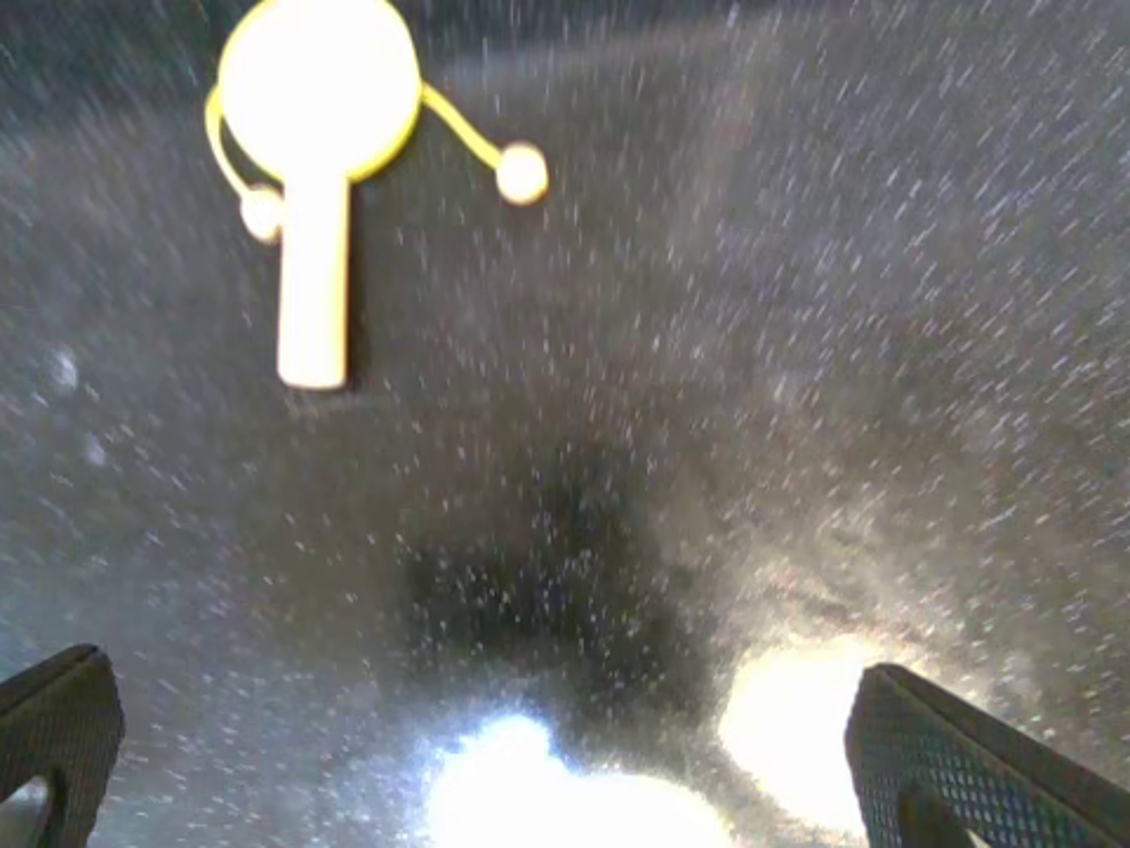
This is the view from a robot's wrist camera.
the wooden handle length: 5.1 centimeters.
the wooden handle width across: 1.5 centimeters.
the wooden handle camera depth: 18.3 centimeters.
